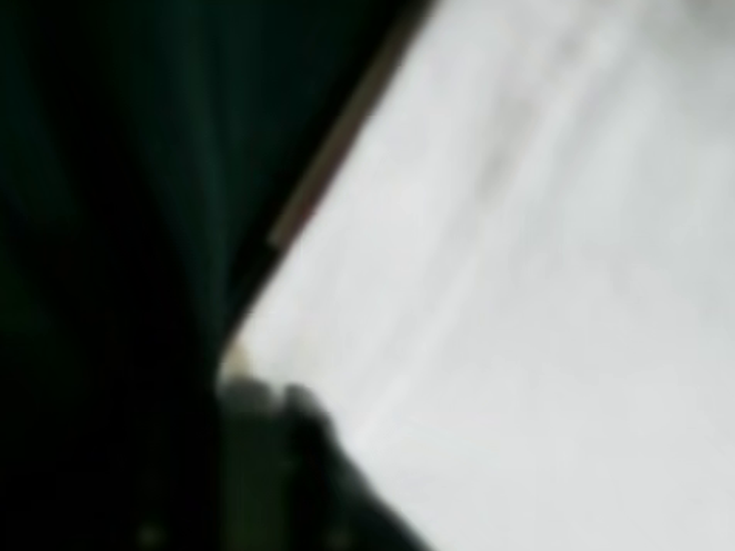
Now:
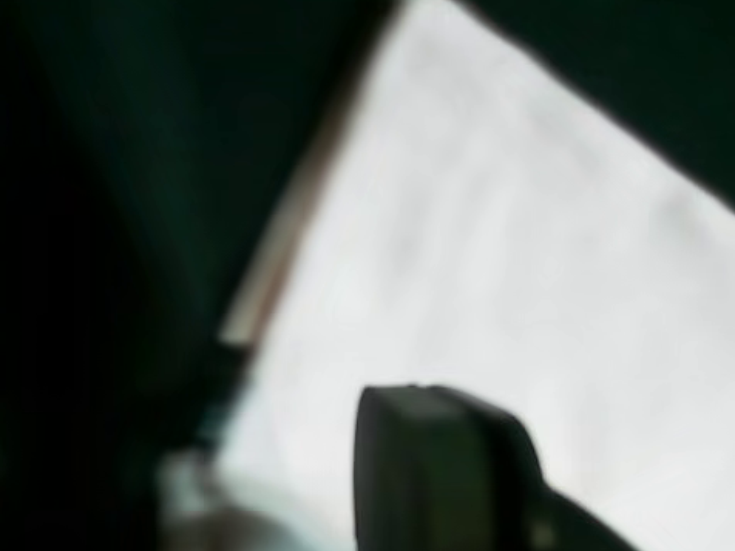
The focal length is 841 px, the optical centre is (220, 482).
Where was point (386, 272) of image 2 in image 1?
[556, 395]
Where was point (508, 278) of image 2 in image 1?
[712, 413]
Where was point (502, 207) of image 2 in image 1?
[716, 324]
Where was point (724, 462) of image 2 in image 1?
out of view
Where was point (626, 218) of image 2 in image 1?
out of view
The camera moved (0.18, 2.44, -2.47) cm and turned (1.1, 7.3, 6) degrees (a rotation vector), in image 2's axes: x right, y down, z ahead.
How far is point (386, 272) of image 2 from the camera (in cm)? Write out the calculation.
Same point in image 1: (556, 395)
Lens distortion: small
With the camera's turn undone = (556, 395) rotated by (-1.1, -7.3, -6) degrees = (427, 387)
Disparity in y = 387 − 272 = 115 px
Pixels from centre = 387 − 482 = -95 px
Depth = (focal length × move down − pixels from centre × move ahead) ÷ disparity = (841 × 2.44 − (-95) × (-2.47)) ÷ 115 = (2052.04 − 234.65) ÷ 115 = 1817.39 ÷ 115 = 15.8 cm
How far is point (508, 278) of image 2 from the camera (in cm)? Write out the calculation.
Same point in image 1: (712, 413)
Lens distortion: small
With the camera's turn undone = (712, 413) rotated by (-1.1, -7.3, -6) degrees = (569, 391)
Disparity in y = 391 − 278 = 113 px
Pixels from centre = 391 − 482 = -91 px
Depth = (focal length × move down − pixels from centre × move ahead) ÷ disparity = (841 × 2.44 − (-91) × (-2.47)) ÷ 113 = (2052.04 − 224.77) ÷ 113 = 1827.27 ÷ 113 = 16.2 cm
